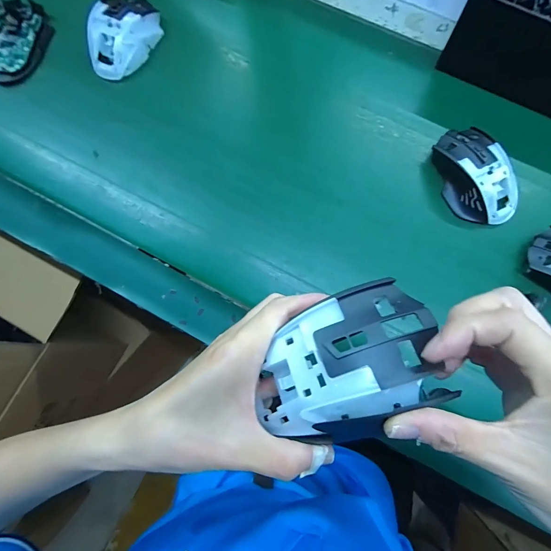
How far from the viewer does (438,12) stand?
0.395 m

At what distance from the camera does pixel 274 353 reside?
0.169 metres

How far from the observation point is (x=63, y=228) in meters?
0.364

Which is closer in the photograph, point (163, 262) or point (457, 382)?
point (457, 382)

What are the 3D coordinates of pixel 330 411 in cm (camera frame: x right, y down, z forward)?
(2.8, 6.8, 15.2)

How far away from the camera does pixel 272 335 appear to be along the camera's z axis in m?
0.170

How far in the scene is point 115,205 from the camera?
1.192 ft

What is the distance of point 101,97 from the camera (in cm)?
39.3

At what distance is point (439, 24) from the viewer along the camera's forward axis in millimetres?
394

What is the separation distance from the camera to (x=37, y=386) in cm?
50.4

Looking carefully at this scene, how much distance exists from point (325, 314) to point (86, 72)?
43.9 centimetres

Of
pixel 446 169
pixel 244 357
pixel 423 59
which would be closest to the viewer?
pixel 244 357

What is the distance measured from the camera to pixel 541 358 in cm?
12.5

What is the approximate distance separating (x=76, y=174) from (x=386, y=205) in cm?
36.3

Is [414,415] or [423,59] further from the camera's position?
[423,59]

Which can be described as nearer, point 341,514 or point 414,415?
point 414,415

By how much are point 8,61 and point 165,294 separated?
1.147ft

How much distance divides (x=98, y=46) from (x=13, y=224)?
230mm

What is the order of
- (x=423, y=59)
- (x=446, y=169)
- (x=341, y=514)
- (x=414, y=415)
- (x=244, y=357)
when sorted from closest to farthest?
(x=414, y=415) < (x=244, y=357) < (x=341, y=514) < (x=446, y=169) < (x=423, y=59)

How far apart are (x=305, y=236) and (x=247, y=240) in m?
0.067

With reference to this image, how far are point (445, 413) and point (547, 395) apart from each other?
4.2 centimetres

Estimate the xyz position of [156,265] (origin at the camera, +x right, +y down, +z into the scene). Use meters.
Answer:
(-0.129, -0.010, 0.352)

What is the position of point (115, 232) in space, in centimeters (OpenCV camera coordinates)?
(-17.8, -4.8, 36.4)
